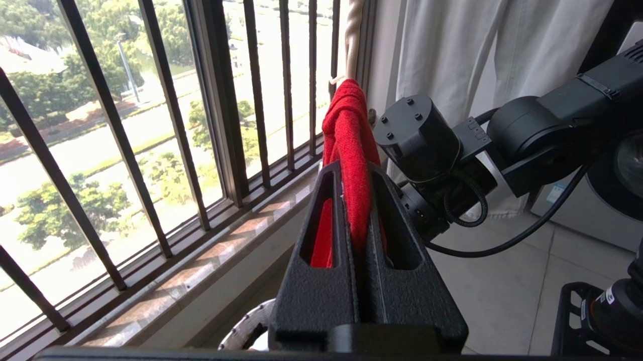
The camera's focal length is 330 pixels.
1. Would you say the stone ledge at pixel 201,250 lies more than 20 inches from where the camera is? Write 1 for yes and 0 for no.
1
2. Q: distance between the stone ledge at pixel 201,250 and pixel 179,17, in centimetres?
Around 62.6 centimetres
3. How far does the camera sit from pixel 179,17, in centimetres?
Around 74.7 centimetres
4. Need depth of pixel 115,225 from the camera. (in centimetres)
Around 77.8 centimetres
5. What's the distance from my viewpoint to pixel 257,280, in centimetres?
Around 116.7 centimetres
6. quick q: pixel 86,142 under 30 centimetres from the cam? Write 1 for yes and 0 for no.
0
